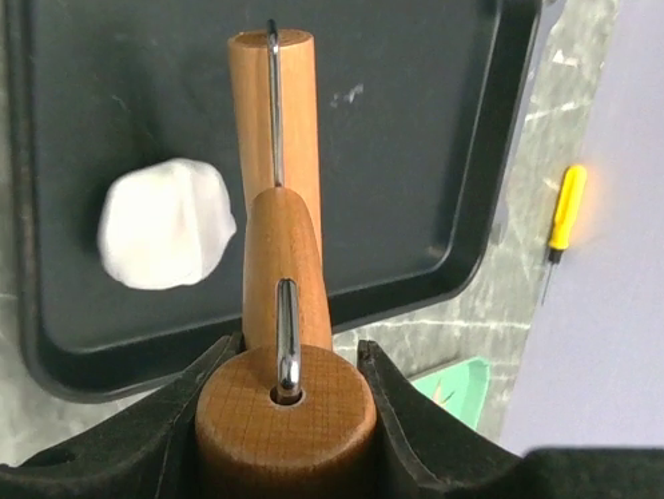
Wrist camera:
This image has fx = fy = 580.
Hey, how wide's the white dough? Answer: 2.5 in.
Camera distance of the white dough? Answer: 10.2 in.
